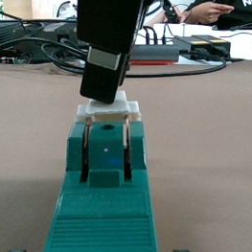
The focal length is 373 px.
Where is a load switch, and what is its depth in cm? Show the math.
Position in the image: (101, 234)
Edges: (53, 215), (153, 210)
Span in the image = √((153 − 53)² + (215 − 210)²) = 100 px
Physical span ≈ 4.2 cm
Distance from the camera = focal length × physical span / span in the image = 373 × 4.2 / 100 = 15.7 cm
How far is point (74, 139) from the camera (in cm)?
19.2
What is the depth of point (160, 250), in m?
0.182
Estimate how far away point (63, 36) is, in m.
0.675
